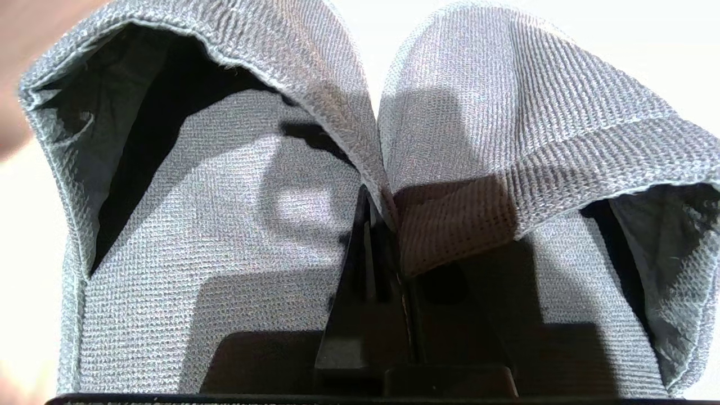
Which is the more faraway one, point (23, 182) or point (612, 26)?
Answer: point (23, 182)
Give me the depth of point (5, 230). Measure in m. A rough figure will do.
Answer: 0.37
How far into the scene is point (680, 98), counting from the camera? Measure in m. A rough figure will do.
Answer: 0.32
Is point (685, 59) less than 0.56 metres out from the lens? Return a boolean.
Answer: true
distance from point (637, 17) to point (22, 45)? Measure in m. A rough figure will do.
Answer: 0.56
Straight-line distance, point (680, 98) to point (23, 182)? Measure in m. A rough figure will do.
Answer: 0.63
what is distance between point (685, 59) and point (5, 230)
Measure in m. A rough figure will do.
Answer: 0.67
